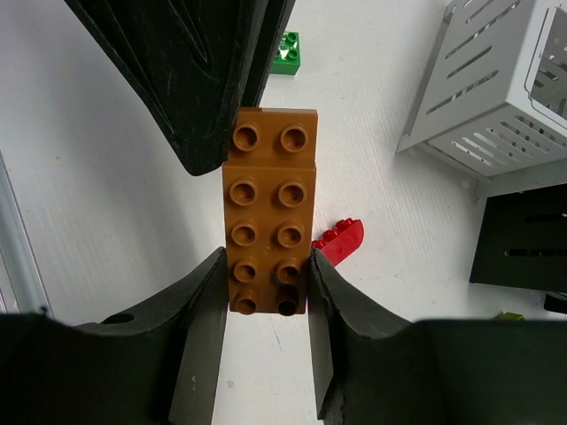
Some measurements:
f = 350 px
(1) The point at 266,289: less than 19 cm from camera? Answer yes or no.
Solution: yes
